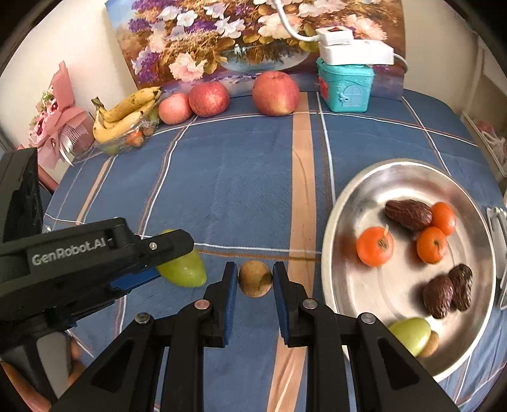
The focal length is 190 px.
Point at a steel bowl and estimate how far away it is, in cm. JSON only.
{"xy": [389, 291], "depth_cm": 13.9}
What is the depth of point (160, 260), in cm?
10.7
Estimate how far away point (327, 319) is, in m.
0.07
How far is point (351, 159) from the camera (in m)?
0.21
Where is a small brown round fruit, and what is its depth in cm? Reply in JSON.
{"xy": [256, 278], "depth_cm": 11.3}
